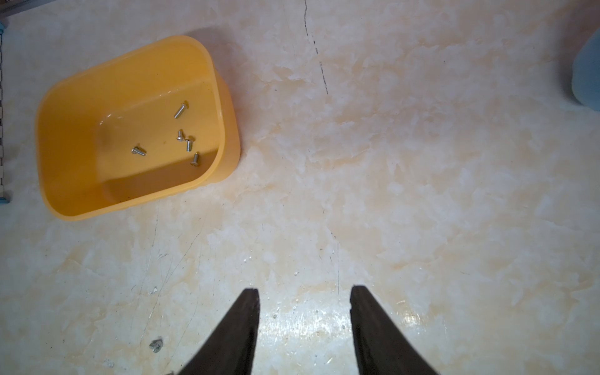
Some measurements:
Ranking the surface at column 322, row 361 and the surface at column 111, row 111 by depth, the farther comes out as the surface at column 111, row 111.
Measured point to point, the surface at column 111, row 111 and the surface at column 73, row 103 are 1.5 inches apart.
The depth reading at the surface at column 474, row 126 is 9.7 inches.
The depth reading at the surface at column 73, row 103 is 11.0 inches.
